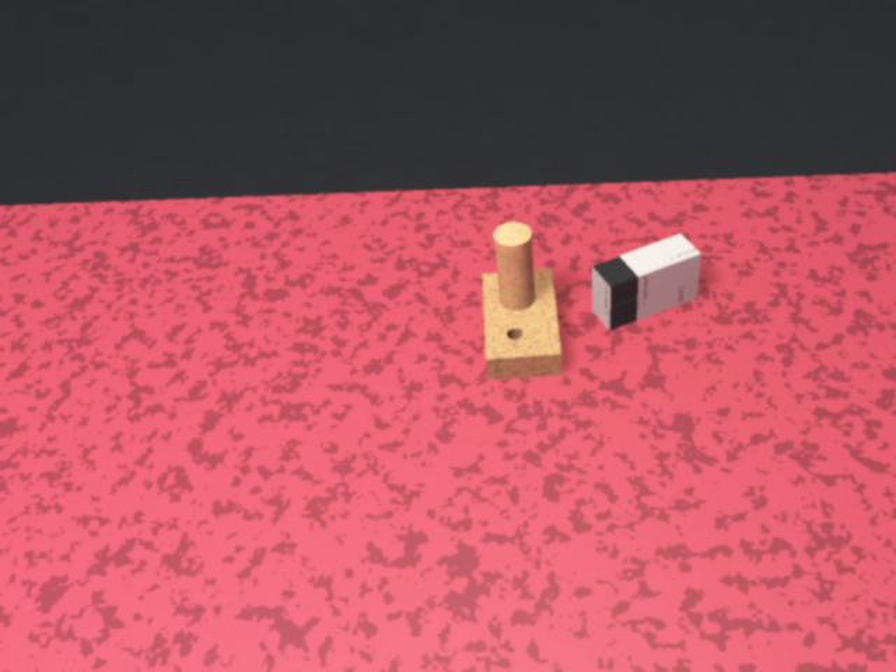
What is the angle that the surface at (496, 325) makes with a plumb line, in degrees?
90 degrees

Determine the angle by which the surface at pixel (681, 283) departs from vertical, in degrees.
0 degrees

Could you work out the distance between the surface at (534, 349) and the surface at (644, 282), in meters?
0.08 meters

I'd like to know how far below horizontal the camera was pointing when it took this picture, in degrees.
43 degrees

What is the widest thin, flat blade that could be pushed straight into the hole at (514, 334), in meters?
0.01 meters

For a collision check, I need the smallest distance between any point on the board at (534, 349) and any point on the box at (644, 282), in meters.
0.02 meters

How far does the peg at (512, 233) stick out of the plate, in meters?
0.05 meters

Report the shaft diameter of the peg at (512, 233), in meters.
0.02 meters

